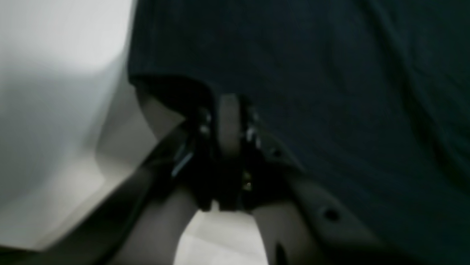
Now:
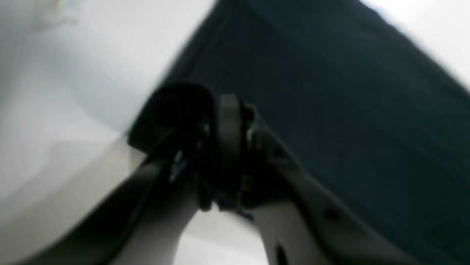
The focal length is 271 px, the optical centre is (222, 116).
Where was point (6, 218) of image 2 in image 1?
out of view
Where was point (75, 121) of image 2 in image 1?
out of view
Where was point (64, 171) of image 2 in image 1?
[28, 45]
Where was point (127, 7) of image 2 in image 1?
out of view
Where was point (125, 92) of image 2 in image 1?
out of view
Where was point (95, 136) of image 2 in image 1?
[50, 9]
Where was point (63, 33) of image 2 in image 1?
out of view
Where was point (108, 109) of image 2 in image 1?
out of view
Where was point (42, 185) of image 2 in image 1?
[11, 62]
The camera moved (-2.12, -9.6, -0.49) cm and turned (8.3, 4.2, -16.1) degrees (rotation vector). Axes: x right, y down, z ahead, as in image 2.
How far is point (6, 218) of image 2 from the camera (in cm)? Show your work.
Match in image 1: out of view, so can't triangulate
Depth by eye ≈ 16.8 cm
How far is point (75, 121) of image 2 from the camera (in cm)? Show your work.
Match in image 1: out of view, so can't triangulate
Depth by eye ≈ 19.5 cm
